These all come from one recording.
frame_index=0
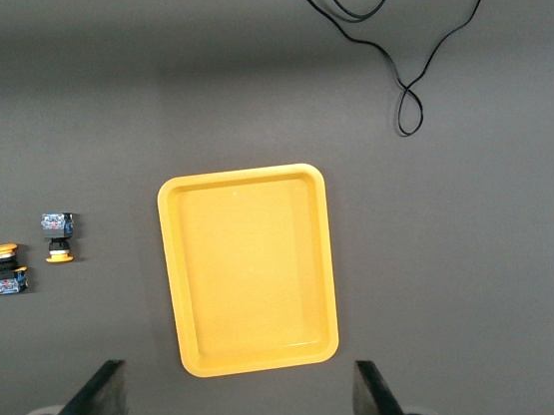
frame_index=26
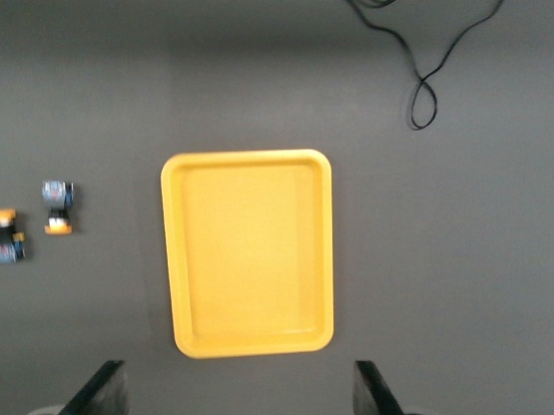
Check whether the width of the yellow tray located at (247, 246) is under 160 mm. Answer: No
